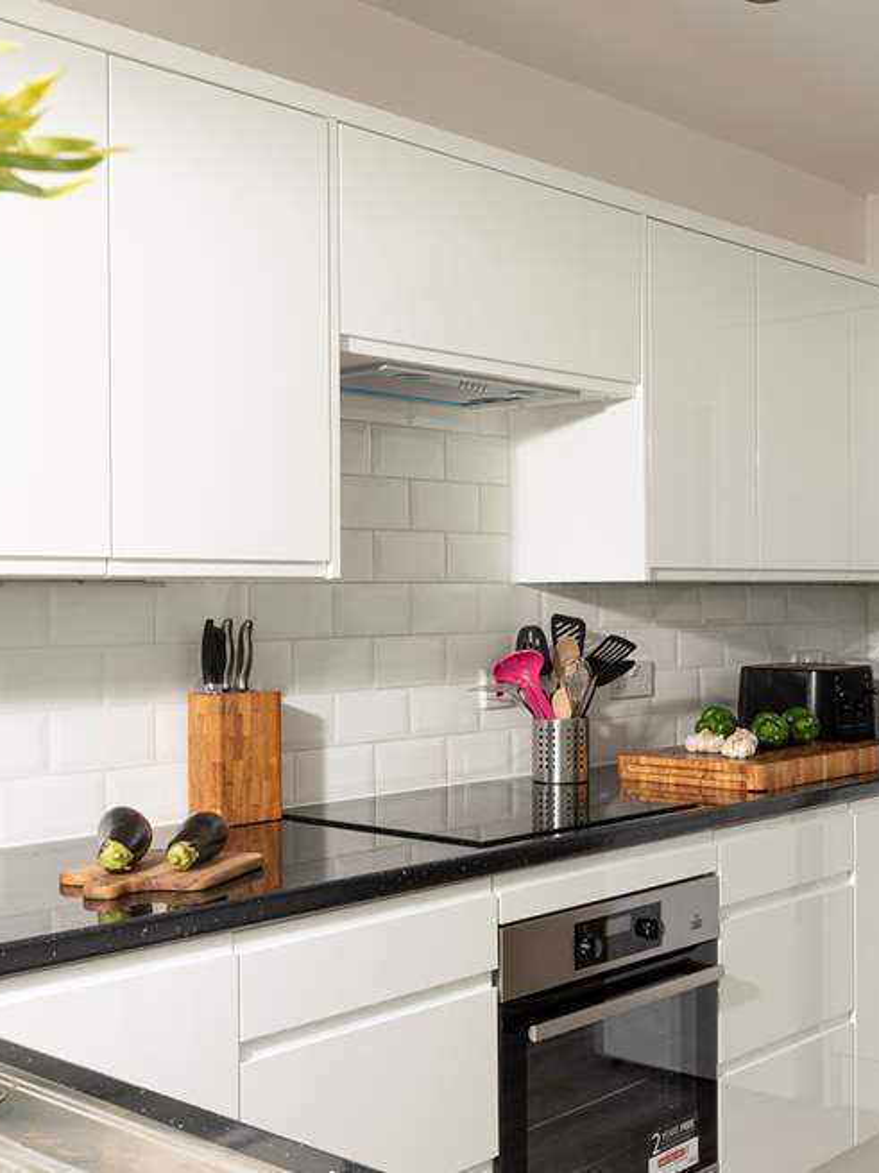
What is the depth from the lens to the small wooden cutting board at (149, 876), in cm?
220.5
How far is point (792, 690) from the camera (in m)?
3.895
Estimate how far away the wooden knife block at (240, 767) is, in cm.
280.9
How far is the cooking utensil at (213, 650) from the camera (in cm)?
281.8
